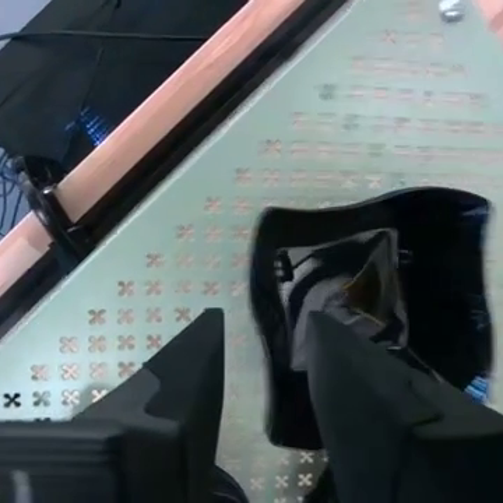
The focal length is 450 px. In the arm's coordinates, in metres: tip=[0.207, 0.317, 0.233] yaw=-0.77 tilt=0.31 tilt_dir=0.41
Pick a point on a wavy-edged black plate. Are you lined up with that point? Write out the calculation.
Wavy-edged black plate: at (453, 292)
Spot straight below the gripper: (234, 290)
Error right in the picture ≈ 0.074 m
Error up in the picture ≈ 0.002 m
Picture right, in the arm's axes = (cos(yaw), sin(yaw)) = (cos(-0.77), sin(-0.77)) = (0.718, -0.696)
Picture up, in the arm's axes = (-sin(yaw), cos(yaw)) = (0.696, 0.718)
Move = error right · picture right + error up · picture up = 0.074 · (0.718, -0.696) + 0.002 · (0.696, 0.718) = (0.055, -0.050) m
Goal = tip + move = (0.207, 0.317) + (0.055, -0.050) = (0.262, 0.267) m
Distance to move = √(0.055² + (-0.050)²) = 0.074 m
Lined up (within 0.02 m)? 0.074 ≥ 0.02, so no
